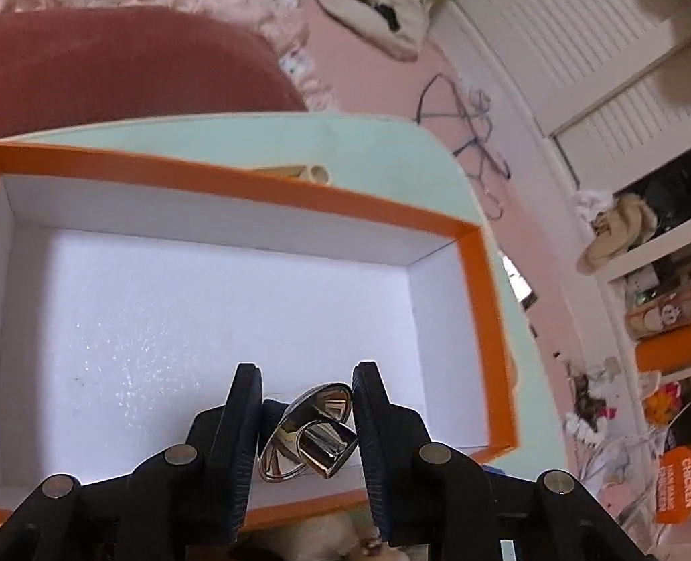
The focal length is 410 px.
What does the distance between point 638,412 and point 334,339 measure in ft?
2.520

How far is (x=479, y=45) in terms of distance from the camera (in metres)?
0.799

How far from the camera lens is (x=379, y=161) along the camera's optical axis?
303mm

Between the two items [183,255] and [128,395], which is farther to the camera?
[183,255]

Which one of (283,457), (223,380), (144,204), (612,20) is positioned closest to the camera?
(283,457)

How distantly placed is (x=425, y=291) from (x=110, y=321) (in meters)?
0.182

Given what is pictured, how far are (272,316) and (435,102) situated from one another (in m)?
0.680

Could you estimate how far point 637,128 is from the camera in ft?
1.989

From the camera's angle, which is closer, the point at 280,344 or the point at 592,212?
the point at 280,344

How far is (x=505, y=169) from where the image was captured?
0.800 metres

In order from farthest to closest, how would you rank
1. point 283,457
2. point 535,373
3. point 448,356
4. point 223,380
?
point 535,373, point 448,356, point 223,380, point 283,457

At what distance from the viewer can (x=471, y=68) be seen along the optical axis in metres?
0.835

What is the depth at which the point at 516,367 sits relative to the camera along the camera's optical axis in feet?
1.033

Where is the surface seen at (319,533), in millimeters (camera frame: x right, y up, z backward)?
(-9, -106, -149)

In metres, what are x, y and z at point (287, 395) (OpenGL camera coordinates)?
(-0.029, -0.059, -0.202)

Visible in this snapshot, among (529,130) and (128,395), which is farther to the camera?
(529,130)

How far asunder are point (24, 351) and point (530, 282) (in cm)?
72.7

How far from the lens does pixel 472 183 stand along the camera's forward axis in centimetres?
69.7

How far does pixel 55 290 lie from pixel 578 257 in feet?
2.731

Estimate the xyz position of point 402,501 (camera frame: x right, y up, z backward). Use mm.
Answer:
(12, -43, -71)

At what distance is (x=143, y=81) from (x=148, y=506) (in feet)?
0.807

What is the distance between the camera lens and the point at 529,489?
71 millimetres

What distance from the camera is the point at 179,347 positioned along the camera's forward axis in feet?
0.592
